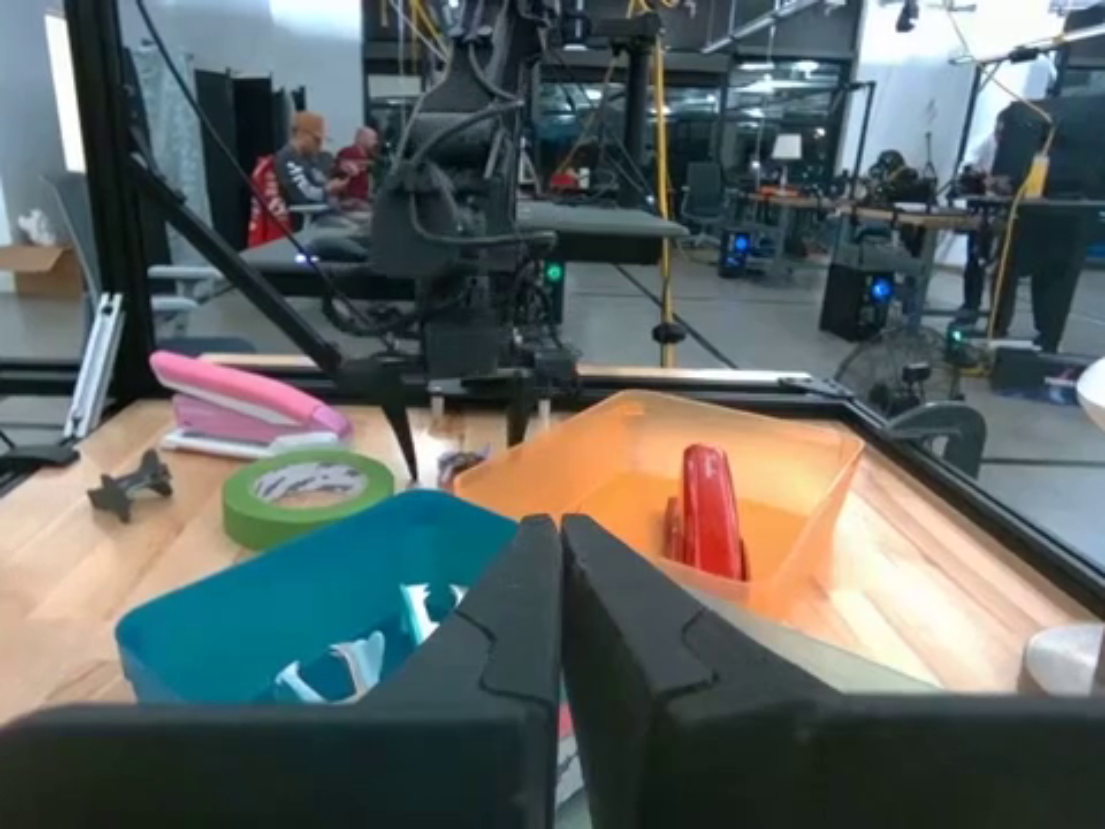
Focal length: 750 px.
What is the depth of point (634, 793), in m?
0.07
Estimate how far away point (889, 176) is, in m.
3.94
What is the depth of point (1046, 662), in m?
0.38
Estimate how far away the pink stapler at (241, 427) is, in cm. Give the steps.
True span ≈ 7.0 cm
Edges: (234, 456), (255, 376)
Span in the image = √((255 − 234)² + (456 − 376)²) = 83 px
Distance = focal length × true span ÷ span in the image = 750 × 7.0 ÷ 83 = 63.3 cm
